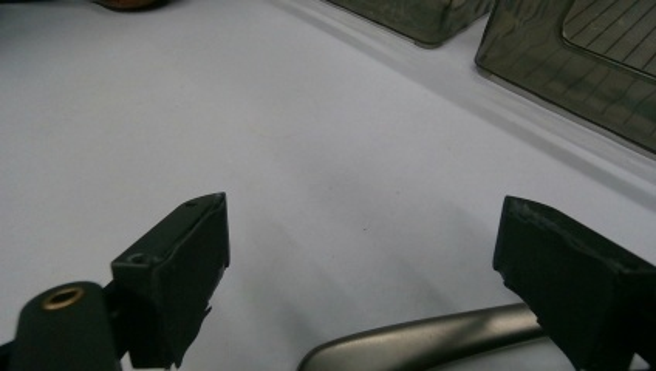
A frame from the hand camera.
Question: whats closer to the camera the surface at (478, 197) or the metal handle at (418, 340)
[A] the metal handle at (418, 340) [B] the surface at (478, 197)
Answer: A

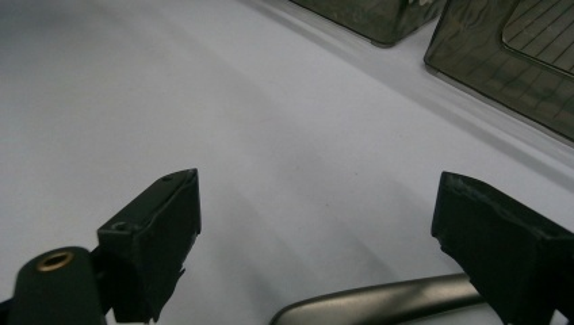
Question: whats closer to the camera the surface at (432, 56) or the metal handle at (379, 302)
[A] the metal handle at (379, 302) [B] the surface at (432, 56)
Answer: A

